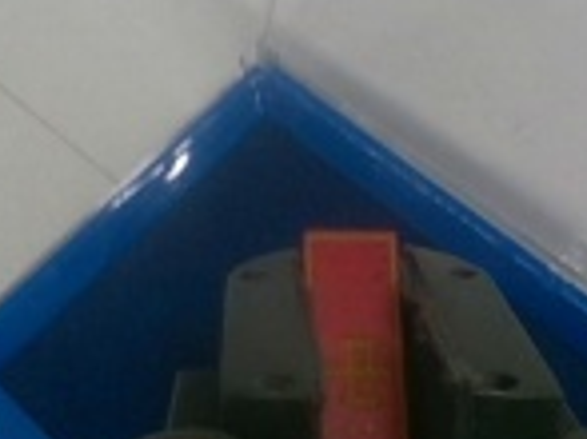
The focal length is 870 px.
Tell me how far into the scene the spot at column 373, row 321 sits, measured from the camera. (in millimetres) Answer in a sentence. The range from the camera to the spot at column 373, row 321 is 100 millimeters.
How far is the spot at column 157, row 309 from where the picture was taken in millimetres? Answer in a sentence. The spot at column 157, row 309 is at a depth of 143 millimeters.
Which is nearer to us in this shot, the shallow blue tray at pixel column 89, row 293 or the thin red block at pixel column 357, row 377? Answer in a sentence. Between the shallow blue tray at pixel column 89, row 293 and the thin red block at pixel column 357, row 377, the one closer to the camera is the thin red block.
